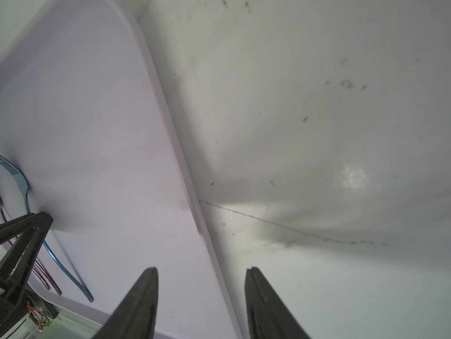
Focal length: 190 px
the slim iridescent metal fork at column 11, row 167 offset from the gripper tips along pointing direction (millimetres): 109
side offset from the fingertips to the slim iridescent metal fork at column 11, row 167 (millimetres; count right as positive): -199
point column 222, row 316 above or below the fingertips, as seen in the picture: below
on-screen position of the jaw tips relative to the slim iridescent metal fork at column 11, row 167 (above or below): below
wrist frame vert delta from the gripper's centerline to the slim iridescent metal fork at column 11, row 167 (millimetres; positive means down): -4
